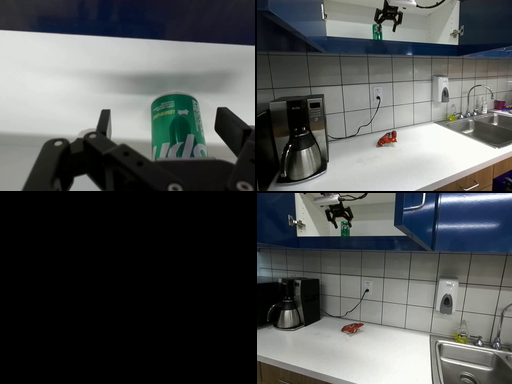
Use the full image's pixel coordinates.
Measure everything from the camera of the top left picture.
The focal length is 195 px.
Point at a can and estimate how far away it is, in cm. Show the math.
Position in the image: (164, 127)
Opposite edges: (151, 127), (202, 123)
Apparent span = sqrt((202 - 151)**2 + (127 - 123)**2) = 51 px
Actual span ~ 5.7 cm
Depth = focal length * actual span / apparent span = 195 * 5.7 / 51 = 21.8 cm
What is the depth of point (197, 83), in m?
0.21
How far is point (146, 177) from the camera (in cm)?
7.5
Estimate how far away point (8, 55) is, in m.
0.19
